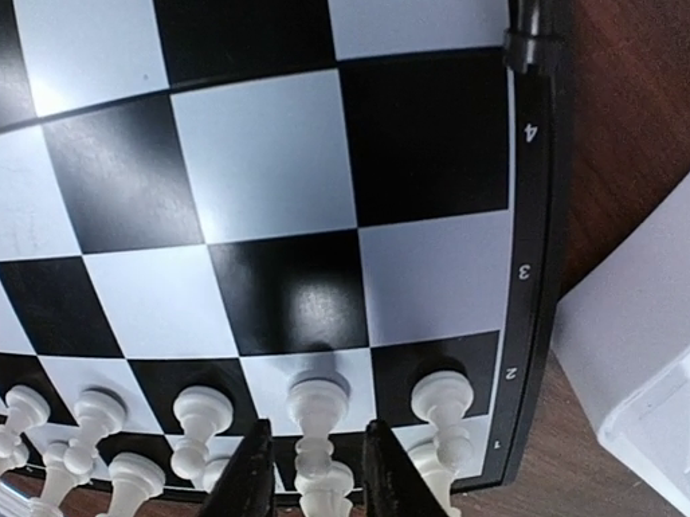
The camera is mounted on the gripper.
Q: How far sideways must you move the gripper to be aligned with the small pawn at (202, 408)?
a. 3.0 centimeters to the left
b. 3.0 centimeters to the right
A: a
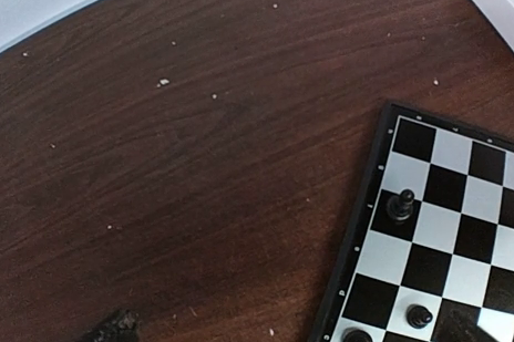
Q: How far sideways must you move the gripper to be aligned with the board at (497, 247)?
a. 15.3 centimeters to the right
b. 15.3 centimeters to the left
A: a
